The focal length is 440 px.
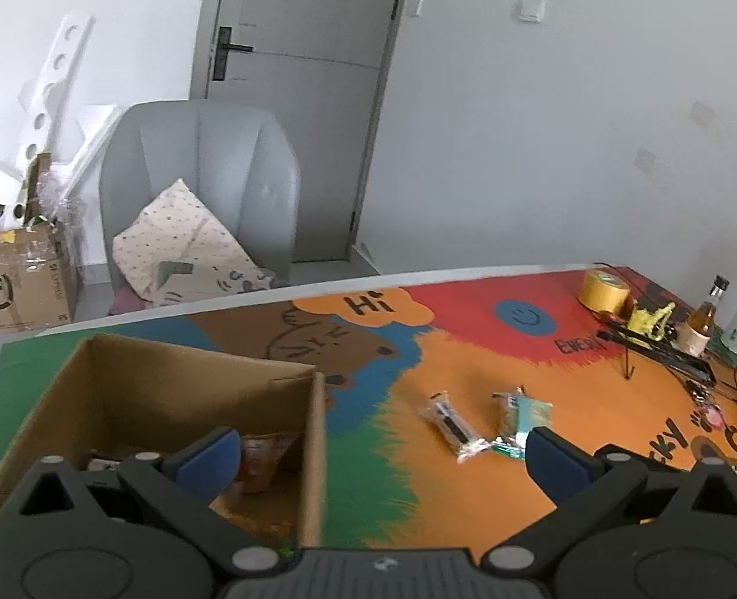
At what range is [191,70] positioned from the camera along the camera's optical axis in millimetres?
1541

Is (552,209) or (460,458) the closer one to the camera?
(460,458)

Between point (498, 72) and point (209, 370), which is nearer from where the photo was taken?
point (209, 370)

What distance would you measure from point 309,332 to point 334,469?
0.19 metres

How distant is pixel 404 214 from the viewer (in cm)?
193.1

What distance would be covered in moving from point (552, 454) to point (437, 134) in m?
1.73

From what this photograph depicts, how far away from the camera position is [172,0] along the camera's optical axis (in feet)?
4.37

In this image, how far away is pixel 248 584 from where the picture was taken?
0.164 feet

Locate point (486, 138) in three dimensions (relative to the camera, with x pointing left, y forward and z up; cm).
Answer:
(-41.0, 143.3, 57.1)

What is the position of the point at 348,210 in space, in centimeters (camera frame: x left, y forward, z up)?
(10.6, 227.6, 46.9)

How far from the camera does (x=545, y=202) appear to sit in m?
1.25

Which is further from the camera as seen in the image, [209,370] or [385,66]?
[385,66]

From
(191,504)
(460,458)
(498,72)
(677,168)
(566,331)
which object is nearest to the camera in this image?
(191,504)

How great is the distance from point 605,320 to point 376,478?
0.49 meters

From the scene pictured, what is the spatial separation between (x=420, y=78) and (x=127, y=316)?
5.511 feet

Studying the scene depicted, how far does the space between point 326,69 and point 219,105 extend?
101.0 cm

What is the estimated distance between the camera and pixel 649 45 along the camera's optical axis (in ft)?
2.73

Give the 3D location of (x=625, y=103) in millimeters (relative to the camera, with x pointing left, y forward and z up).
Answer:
(-681, 943, 542)

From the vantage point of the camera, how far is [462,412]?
407mm

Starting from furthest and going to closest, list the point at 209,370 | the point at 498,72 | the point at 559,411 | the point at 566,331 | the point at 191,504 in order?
the point at 498,72, the point at 566,331, the point at 559,411, the point at 209,370, the point at 191,504

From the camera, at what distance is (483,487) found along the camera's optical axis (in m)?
0.33

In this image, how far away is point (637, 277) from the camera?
901 mm

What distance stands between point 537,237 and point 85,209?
175.5 centimetres
